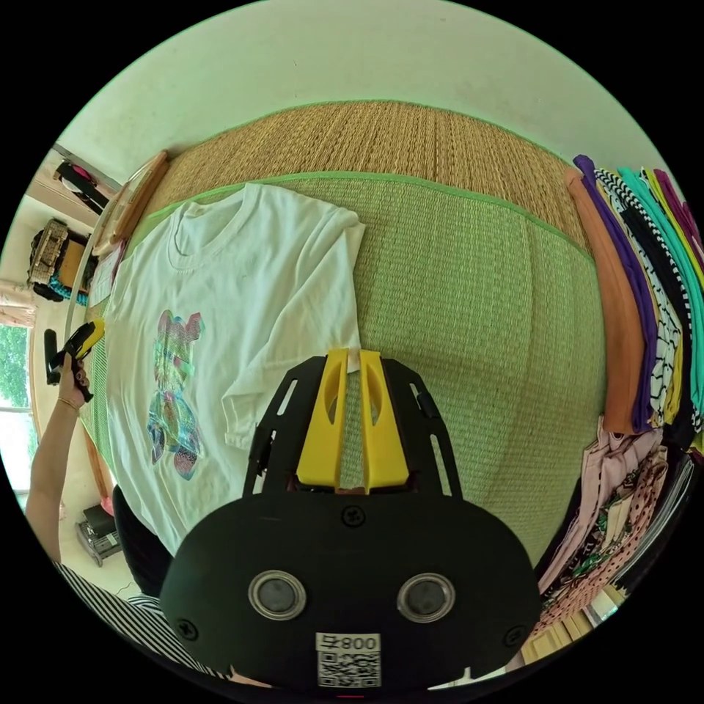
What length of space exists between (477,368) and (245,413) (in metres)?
0.258

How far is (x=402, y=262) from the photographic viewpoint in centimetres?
19.9

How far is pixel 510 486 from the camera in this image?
0.551 feet

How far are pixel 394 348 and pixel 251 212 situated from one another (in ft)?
0.906

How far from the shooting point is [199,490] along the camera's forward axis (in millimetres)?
223

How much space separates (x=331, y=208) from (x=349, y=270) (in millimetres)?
94

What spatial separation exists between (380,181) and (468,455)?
339 mm

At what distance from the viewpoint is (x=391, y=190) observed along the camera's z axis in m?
0.204

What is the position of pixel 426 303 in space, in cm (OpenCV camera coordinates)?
(7.1, -5.3, 19.5)

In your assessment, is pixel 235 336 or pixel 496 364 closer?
pixel 496 364

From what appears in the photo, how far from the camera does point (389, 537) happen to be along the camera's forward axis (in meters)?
0.039

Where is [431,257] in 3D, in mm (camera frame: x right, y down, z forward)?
(81, -106, 196)

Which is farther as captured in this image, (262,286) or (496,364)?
(262,286)

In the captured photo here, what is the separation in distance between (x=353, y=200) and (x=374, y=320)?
0.520 feet

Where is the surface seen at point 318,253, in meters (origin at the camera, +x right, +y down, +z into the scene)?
(-0.041, -0.116, 0.213)

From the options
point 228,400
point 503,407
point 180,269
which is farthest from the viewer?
point 180,269

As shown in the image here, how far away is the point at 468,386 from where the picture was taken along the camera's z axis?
0.184 metres

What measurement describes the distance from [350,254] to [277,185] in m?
0.184

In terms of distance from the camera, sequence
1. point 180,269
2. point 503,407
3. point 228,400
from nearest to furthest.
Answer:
point 503,407
point 228,400
point 180,269

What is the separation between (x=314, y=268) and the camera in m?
0.212

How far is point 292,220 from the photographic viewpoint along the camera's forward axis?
0.715 ft

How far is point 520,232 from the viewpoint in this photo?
17.7cm

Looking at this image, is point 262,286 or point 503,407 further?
point 262,286
